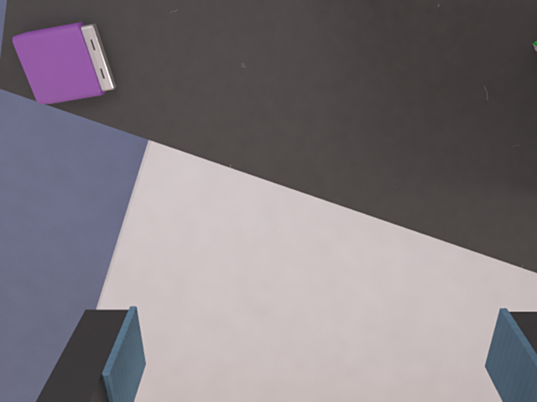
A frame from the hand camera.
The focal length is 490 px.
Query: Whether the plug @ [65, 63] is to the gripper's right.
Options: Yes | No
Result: No
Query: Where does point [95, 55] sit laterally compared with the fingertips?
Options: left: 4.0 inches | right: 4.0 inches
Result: left: 4.0 inches
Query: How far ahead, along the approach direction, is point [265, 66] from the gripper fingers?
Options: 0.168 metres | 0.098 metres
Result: 0.168 metres
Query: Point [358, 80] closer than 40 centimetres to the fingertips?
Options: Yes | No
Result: Yes
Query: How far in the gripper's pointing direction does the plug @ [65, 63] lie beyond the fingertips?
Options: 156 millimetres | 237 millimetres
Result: 156 millimetres
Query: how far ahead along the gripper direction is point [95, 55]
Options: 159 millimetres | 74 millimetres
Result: 159 millimetres
